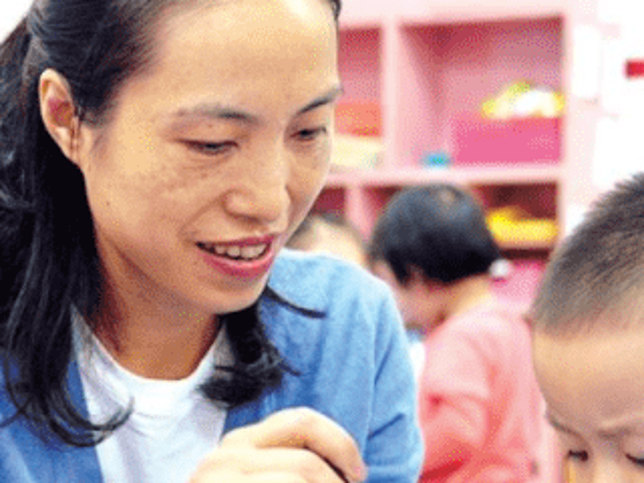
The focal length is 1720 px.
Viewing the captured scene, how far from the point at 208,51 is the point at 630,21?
5503 mm

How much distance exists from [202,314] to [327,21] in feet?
1.08

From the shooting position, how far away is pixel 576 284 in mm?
1406

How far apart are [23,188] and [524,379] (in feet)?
10.4

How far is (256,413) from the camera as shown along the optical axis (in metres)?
1.66

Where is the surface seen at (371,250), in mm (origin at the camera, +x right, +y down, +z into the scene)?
(140, 27, 4968)

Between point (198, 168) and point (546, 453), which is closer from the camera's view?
point (198, 168)

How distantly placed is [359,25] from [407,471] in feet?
17.0

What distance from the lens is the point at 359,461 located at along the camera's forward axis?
1258 mm

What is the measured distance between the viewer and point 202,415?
5.40 feet

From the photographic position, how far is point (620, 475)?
4.43ft

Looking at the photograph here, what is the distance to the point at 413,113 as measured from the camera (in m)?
6.71

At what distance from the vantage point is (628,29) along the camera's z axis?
674 centimetres

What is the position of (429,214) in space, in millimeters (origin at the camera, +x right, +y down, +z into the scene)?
(291, -73, 4754)

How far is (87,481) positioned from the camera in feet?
5.21

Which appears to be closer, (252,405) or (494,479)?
(252,405)

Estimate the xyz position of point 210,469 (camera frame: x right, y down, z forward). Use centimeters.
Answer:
(-8, 17, 127)

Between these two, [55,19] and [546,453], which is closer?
[55,19]

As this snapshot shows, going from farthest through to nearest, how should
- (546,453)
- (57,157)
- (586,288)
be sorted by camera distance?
(546,453) > (57,157) > (586,288)

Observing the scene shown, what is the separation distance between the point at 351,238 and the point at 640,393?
11.3 ft

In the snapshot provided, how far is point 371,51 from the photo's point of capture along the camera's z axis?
6.91 metres

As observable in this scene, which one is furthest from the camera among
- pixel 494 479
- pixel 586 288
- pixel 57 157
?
pixel 494 479

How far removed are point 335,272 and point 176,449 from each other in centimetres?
26
